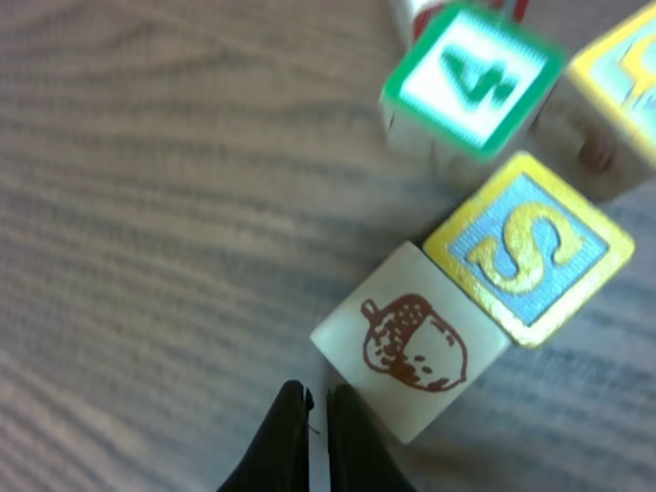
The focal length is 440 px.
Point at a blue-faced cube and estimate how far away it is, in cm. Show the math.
Position in the image: (529, 246)
Opposite edges: (476, 194), (584, 302)
Apparent size = sqrt((584 - 476)**2 + (302 - 194)**2) = 153 px
Physical size ~ 3.0 cm
Depth = focal length * physical size / apparent size = 440 * 3.0 / 153 = 8.6 cm
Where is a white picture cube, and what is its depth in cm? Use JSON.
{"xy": [407, 339], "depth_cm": 9.4}
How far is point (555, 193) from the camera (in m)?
0.091
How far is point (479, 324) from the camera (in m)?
0.089
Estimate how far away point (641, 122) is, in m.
0.091
